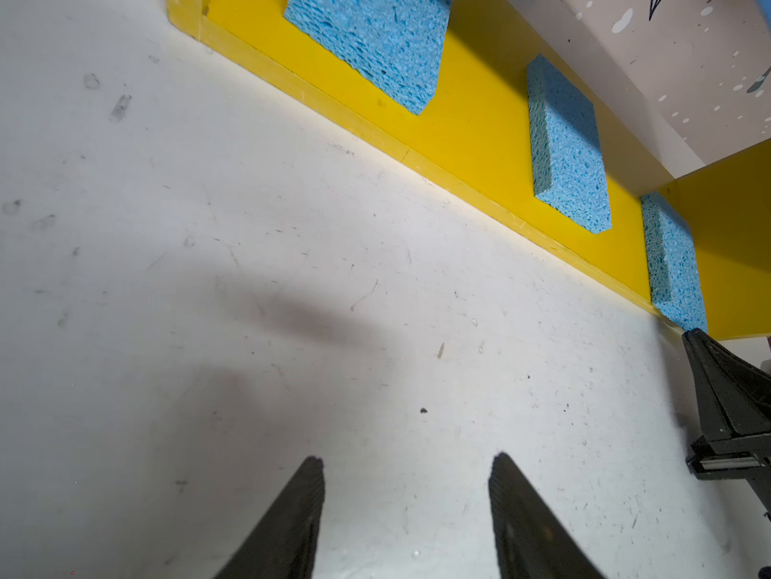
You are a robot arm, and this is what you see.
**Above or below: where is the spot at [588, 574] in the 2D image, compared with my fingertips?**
below

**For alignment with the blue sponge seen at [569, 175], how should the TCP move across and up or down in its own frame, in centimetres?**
12 centimetres to the right, then 5 centimetres up

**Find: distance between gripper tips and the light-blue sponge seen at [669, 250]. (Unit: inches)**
13 inches

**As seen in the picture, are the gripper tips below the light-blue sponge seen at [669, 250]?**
yes

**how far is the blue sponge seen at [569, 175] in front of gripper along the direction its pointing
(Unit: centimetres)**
18 centimetres

